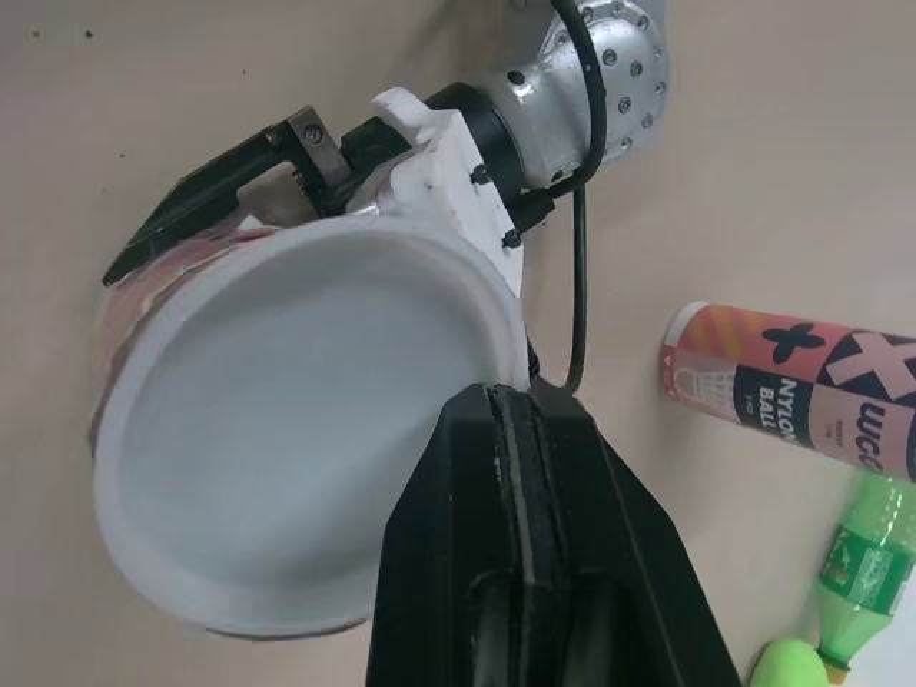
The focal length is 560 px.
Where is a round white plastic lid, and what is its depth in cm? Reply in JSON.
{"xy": [281, 392], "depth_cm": 9.5}
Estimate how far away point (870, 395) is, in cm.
24.4
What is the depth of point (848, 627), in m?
0.499
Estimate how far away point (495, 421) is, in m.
0.076
